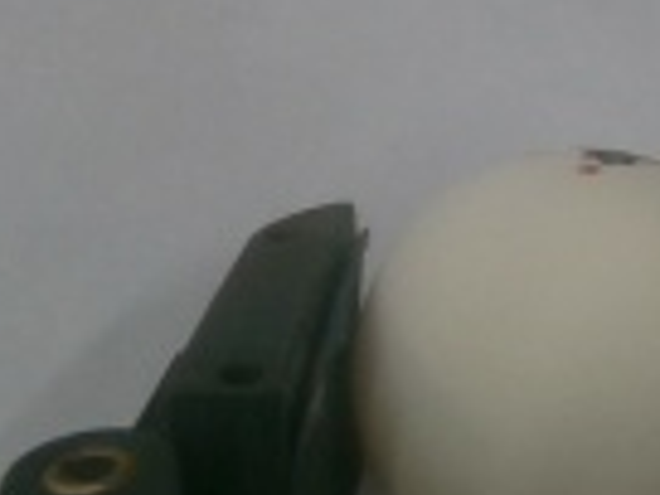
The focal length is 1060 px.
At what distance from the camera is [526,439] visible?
6.7 centimetres

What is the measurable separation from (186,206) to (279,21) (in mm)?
31

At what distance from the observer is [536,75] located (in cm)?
13.7

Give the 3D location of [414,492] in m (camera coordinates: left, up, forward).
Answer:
(-0.006, -0.017, 0.073)

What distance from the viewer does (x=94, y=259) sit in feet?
0.400

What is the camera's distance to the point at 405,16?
14.2cm

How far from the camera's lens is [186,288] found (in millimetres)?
120

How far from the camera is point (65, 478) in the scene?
6.8cm

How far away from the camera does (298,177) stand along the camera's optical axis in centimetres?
12.8

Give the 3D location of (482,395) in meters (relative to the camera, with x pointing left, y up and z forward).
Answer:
(-0.010, -0.010, 0.069)

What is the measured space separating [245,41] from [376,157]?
0.082ft

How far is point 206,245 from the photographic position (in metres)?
0.123

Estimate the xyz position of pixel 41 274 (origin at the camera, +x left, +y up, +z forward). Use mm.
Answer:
(31, -3, 121)

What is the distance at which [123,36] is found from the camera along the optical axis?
139 mm

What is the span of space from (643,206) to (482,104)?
0.065 meters

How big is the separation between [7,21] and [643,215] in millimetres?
98
